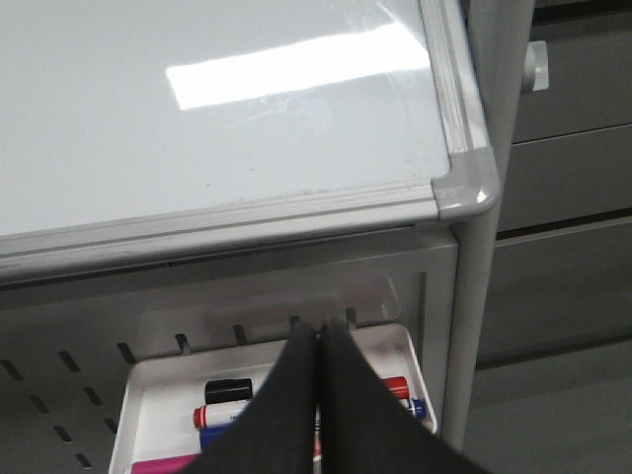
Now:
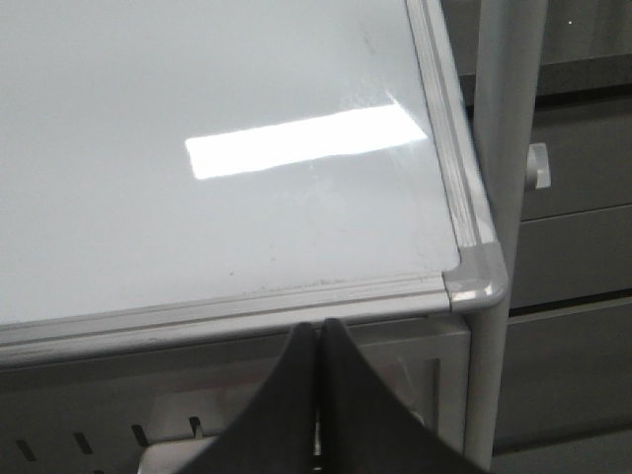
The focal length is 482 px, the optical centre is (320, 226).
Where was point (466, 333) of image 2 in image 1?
[453, 246]
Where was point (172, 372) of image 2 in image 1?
[154, 290]
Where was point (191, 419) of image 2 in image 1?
[177, 336]
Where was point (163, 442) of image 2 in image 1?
[150, 359]
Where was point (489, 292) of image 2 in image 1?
[479, 199]
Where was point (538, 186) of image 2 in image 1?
[536, 88]
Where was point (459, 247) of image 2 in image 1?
[450, 153]
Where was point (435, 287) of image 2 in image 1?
[423, 195]
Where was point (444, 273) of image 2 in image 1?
[433, 180]
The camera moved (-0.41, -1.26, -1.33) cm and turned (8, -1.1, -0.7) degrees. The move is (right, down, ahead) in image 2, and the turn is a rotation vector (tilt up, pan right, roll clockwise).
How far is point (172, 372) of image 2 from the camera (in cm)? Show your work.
Match in image 1: (154, 290)
Lens distortion: small
Without the rotation = (154, 290) rotated by (-8, 1.1, 0.7) degrees = (159, 358)
Shift in y = 358 − 372 = -14 px
Pixels from centre = 358 − 226 = 132 px
Depth = (focal length × move down − pixels from centre × move ahead) / shift = (482 × (-1.26) − 132 × (-1.33)) / (-14) = (-607.32 − (-175.56)) / (-14) = -431.76 / (-14) = 30.8 cm
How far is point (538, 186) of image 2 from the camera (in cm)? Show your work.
Match in image 1: (536, 88)
Lens distortion: small
Without the rotation = (536, 88) rotated by (-8, 1.1, 0.7) degrees = (542, 160)
Shift in y = 160 − 186 = -26 px
Pixels from centre = 160 − 226 = -66 px
Depth = (focal length × move down − pixels from centre × move ahead) / shift = (482 × (-1.26) − (-66) × (-1.33)) / (-26) = (-607.32 − 87.78) / (-26) = -695.1 / (-26) = 26.7 cm
